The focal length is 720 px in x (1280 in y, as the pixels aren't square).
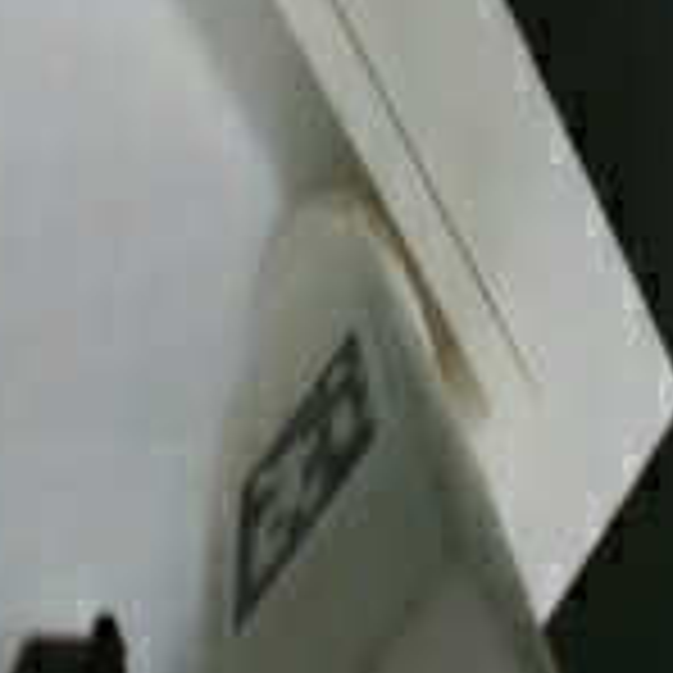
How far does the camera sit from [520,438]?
127 millimetres

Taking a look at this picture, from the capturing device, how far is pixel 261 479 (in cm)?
9.7

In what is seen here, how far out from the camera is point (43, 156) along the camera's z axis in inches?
5.45

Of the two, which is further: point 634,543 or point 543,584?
point 634,543

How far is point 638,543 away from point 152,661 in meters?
0.111

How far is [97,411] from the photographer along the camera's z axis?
14.8 cm

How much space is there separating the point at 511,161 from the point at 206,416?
0.226 ft

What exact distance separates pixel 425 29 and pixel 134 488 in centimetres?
8.1

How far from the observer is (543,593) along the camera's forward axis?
13.3cm

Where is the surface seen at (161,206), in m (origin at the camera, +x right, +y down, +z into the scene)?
(-0.034, -0.014, 0.142)

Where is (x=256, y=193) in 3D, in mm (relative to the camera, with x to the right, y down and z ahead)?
(-16, -16, 142)

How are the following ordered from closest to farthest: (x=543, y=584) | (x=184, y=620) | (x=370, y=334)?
(x=370, y=334) < (x=543, y=584) < (x=184, y=620)

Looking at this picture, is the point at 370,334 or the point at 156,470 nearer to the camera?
the point at 370,334

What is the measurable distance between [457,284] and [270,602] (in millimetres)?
56

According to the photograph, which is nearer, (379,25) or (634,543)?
(379,25)

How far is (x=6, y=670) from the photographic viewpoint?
0.513 feet

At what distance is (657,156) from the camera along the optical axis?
14.9 cm

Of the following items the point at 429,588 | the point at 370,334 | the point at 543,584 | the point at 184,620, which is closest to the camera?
the point at 429,588

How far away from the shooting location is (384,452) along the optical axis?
7.5cm

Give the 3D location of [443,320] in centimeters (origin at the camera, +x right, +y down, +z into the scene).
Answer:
(1.9, -0.2, 12.6)

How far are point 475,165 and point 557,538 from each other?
4.3cm

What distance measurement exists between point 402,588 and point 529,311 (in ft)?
0.228

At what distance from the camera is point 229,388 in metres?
0.149
